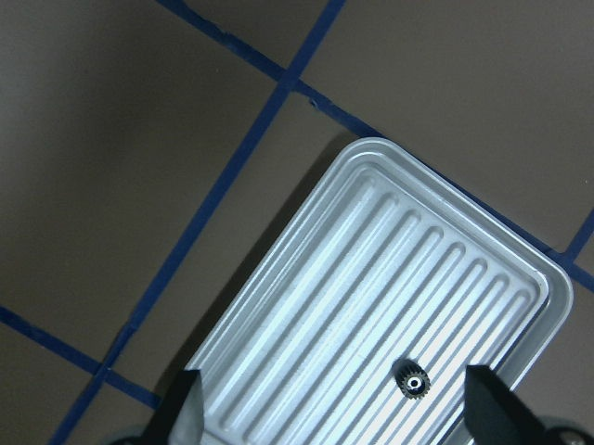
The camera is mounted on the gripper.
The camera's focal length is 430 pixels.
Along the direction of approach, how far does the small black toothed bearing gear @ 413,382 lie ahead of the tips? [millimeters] 136 mm
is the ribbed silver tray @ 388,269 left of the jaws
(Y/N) N
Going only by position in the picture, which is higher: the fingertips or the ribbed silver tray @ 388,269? the ribbed silver tray @ 388,269
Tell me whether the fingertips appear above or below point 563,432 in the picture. above
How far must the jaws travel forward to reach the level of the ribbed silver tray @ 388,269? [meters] 0.14 m
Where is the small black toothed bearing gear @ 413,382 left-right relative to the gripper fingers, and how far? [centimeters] right: 7 cm
